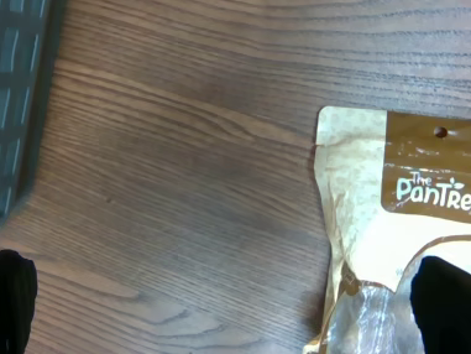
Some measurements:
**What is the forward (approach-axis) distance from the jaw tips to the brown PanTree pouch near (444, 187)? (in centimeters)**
Roughly 13.6 cm ahead of the tips.

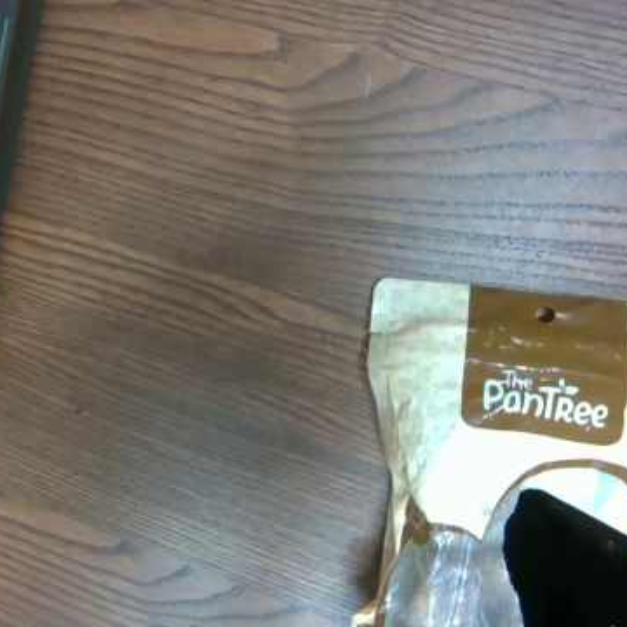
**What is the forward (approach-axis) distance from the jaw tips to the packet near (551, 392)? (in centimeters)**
Roughly 13.6 cm ahead of the tips.

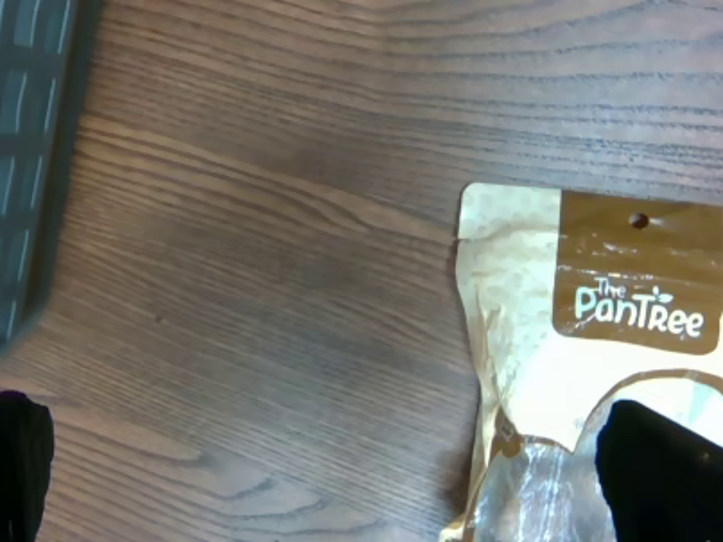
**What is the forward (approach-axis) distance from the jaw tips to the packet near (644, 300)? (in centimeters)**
Roughly 13.6 cm ahead of the tips.

